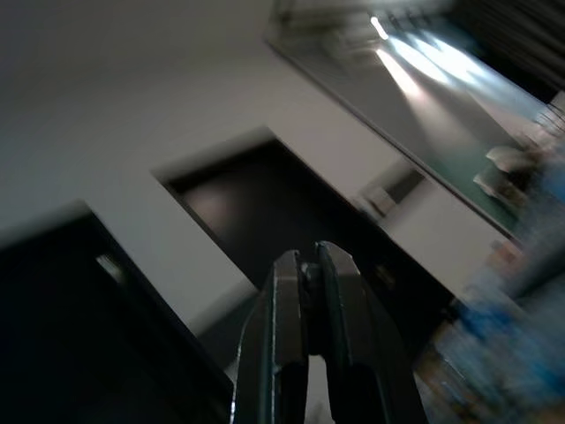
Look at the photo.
Taking depth into account, pixel (242, 356) and pixel (380, 379) are one inch apart.
The distance of pixel (312, 277) from pixel (409, 380) is about one inch.
In camera coordinates, pixel (330, 315) has a depth of three inches.
Pixel (329, 254) is at a depth of four inches.
Pixel (312, 277) appears at a camera distance of three inches.
In this image, the depth of pixel (409, 380) is roughly three inches.
The estimated depth of pixel (286, 272) from the camera is three inches.
Seen from the camera, pixel (242, 356) lies at a depth of three inches.
